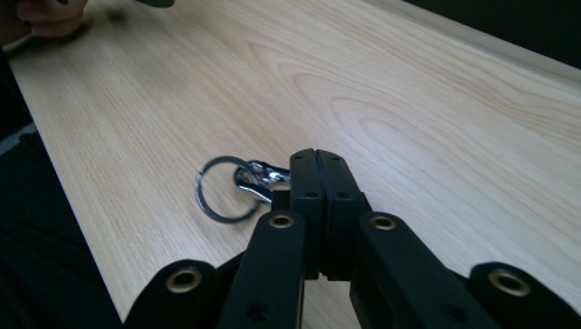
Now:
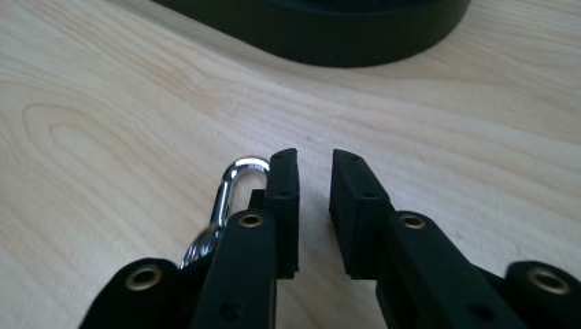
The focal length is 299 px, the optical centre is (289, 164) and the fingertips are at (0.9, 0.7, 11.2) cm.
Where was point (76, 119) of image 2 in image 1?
[384, 117]
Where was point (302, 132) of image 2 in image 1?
out of view
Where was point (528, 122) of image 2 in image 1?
out of view
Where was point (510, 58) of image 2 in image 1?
out of view
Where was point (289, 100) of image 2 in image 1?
out of view
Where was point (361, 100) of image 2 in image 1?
out of view
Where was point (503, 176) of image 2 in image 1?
out of view
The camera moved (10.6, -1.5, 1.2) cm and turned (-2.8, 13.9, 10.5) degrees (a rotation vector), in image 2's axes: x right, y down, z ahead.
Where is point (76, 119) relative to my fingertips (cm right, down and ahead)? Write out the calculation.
In image 1: (384, 117)
Lens distortion: small
Without the rotation = (384, 117) rotated by (2.8, -13.9, -10.5) degrees = (298, 95)
Shift in x = 298 - 76 = 222 px
Pixels from centre = 298 - 289 = 9 px
Depth = (focal length · move right - pixels from centre · move ahead) / shift = (299 · 10.6 - 9 · 1.2) / 222 = (3169.4 - 10.8) / 222 = 3158.6 / 222 = 14.2 cm
Right of the camera ≈ -10.3 cm
Down from the camera ≈ -2.1 cm
Offset = (right, down, depth) - fingertips = (-10.3, -2.1, 14.2) - (0.9, 0.7, 11.2) = (-11.2, -2.8, 3.0) cm
Would the fingertips close on that exact spot? no
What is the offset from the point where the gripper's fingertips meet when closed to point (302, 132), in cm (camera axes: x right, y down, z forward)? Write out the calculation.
In image 1: out of view, so can't triangulate
Depth by eye ≈ 13.1 cm
Right of the camera = (x - centre x) · depth / focal length = (302 - 289) · 13.1 / 299 = 0.6 cm
Down from the camera = (y - centre y) · depth / focal length = (132 - 164) · 13.1 / 299 = -1.4 cm
Offset = (right, down, depth) - fingertips = (0.6, -1.4, 13.1) - (0.9, 0.7, 11.2) = (-0.3, -2.1, 1.9) cm
Would the fingertips close on that exact spot? no
